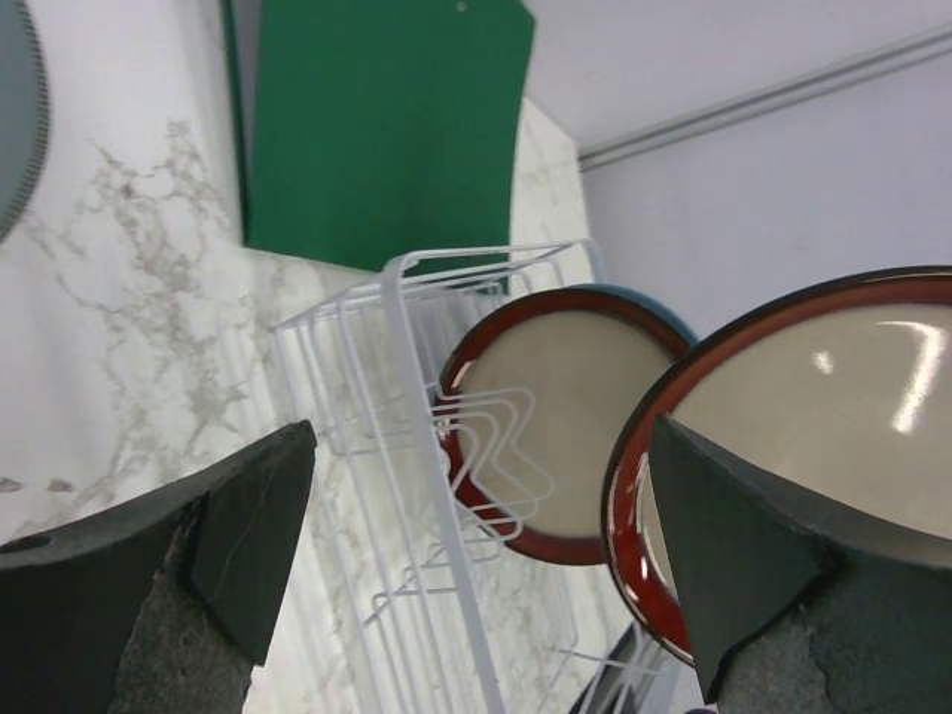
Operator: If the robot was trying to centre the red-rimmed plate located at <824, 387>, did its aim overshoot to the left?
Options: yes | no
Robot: yes
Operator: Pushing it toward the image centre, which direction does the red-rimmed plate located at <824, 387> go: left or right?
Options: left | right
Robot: left
